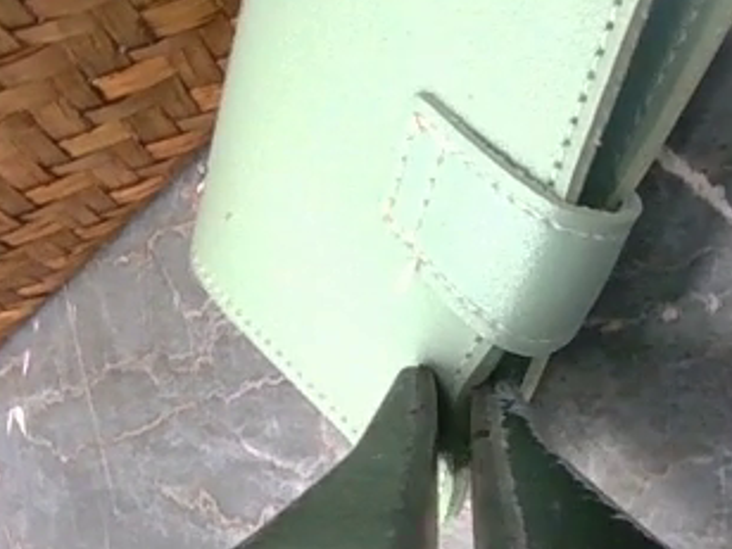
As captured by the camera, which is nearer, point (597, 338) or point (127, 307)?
point (597, 338)

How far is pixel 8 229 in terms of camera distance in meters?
0.22

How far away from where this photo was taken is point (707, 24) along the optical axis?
0.377 feet

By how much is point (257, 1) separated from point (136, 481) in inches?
5.38

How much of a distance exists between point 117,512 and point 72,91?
120 mm

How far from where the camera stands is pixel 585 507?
0.301 ft

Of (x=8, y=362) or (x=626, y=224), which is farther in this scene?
(x=8, y=362)

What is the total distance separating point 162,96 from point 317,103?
1.99 inches

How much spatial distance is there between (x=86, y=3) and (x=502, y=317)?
81 mm

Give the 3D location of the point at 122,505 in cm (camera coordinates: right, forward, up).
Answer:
(-5.9, 25.8, -5.6)

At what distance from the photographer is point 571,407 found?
15.2 centimetres

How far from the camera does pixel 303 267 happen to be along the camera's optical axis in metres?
0.16

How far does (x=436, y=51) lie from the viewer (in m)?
0.13

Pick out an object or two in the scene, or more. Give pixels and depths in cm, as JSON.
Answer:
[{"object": "card holder", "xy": [440, 103], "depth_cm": 13.1}]

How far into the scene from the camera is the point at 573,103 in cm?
11.5

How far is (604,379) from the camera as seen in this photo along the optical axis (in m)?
0.15

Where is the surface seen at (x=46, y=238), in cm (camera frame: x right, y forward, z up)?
(-6.9, 23.1, 0.8)

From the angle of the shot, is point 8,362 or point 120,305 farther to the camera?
point 8,362
